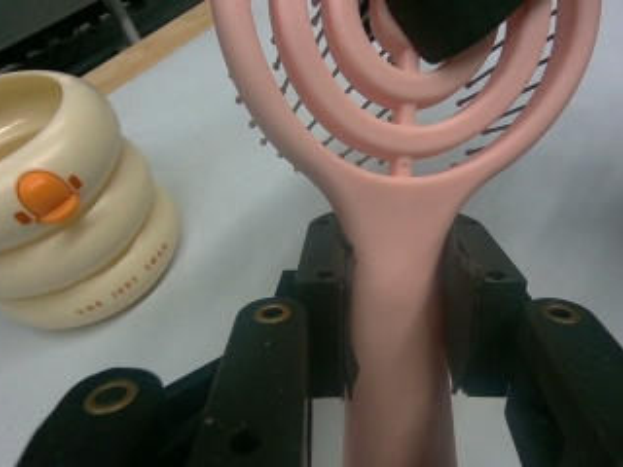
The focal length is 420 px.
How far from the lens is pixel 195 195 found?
0.287 metres

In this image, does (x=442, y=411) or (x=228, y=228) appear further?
(x=228, y=228)

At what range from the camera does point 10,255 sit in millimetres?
190

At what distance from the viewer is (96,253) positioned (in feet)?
0.668

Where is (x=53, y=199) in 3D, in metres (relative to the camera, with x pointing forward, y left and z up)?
(0.175, 0.100, 0.013)

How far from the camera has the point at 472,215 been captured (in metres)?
0.234

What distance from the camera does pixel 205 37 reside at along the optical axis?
0.421m

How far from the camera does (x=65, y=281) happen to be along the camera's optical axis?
205 mm

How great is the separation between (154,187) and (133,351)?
8.5cm

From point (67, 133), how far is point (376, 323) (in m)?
0.158

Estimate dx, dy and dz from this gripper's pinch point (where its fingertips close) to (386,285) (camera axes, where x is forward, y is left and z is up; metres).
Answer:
(-0.024, 0.005, -0.003)

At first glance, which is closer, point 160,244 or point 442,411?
point 442,411

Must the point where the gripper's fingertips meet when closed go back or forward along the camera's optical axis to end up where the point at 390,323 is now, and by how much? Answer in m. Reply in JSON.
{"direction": "back", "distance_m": 0.023}

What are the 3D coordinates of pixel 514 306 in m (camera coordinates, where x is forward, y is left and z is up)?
(0.071, -0.036, -0.013)

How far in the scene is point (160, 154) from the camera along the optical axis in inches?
12.59

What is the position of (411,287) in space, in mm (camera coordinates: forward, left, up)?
(88, -21, -11)

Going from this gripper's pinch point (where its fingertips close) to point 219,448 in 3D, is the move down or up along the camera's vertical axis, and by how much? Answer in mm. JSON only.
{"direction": "down", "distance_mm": 17}

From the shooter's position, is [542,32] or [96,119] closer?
[542,32]

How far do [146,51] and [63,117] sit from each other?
1.081 feet

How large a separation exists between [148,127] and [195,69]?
0.262 feet

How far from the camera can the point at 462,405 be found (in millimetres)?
174

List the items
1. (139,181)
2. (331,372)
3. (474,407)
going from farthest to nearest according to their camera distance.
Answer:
(139,181)
(474,407)
(331,372)

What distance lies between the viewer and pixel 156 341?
224mm

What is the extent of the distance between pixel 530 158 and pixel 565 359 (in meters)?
0.228

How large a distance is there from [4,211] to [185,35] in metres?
0.357

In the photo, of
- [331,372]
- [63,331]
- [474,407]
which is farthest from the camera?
[63,331]

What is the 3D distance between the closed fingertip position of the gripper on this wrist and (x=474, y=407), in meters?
0.102
